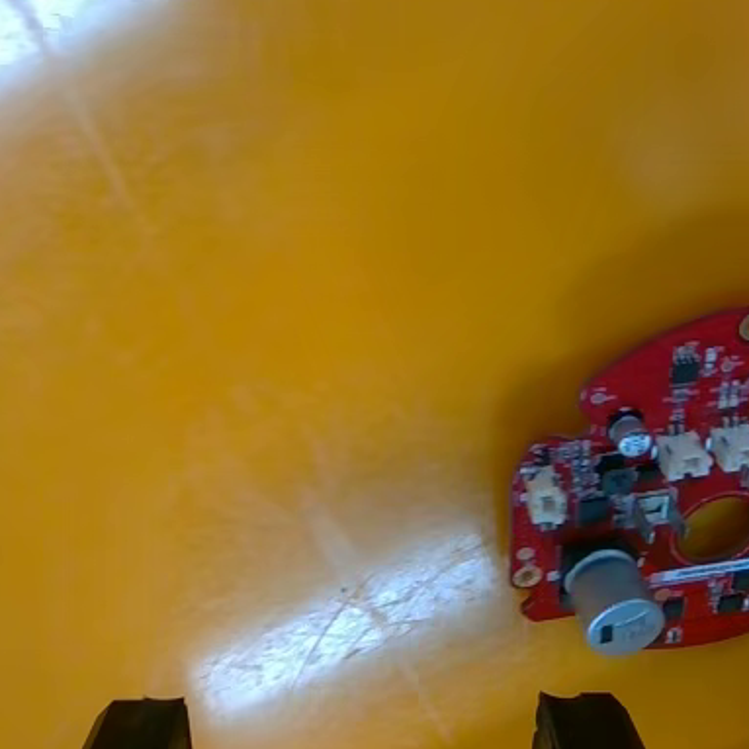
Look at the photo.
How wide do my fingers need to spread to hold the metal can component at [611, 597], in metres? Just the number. 0.015
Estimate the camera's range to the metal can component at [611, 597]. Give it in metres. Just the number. 0.151
